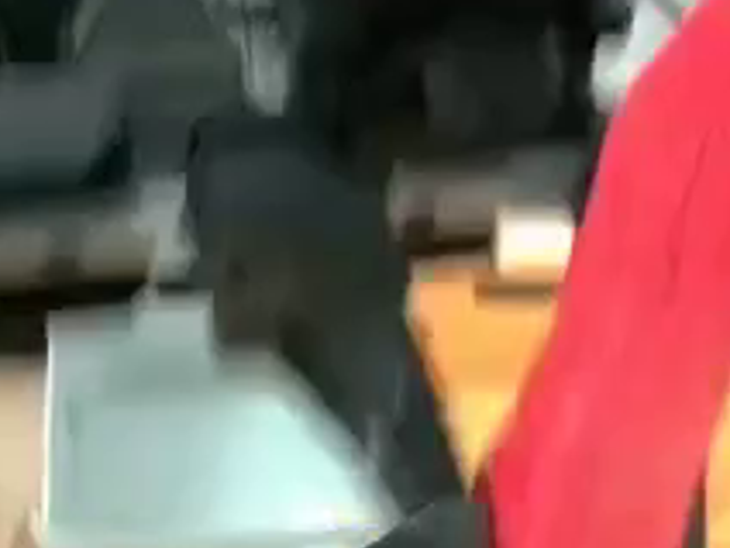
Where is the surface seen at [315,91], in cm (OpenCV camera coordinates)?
(-0.7, -3.1, 20.1)

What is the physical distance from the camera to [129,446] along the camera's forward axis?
0.53 metres

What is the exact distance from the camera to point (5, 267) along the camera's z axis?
205 millimetres

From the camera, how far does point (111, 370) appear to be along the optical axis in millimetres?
550

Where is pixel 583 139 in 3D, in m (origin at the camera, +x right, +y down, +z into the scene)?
(0.041, -0.025, 0.206)

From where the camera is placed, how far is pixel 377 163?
0.667 ft

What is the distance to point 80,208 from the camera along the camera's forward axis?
0.639ft

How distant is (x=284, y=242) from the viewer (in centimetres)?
18.5

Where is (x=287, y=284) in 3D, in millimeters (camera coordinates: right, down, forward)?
(-11, 2, 188)

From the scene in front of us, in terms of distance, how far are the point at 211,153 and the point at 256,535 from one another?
0.20m

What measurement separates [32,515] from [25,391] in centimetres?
9.0

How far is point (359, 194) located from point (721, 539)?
25.1 cm

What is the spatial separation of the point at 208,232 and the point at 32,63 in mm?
739

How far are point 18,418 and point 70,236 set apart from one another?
14.47 inches

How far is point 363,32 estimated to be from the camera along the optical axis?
0.19 m

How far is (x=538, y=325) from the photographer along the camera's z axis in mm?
553

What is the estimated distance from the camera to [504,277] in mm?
553
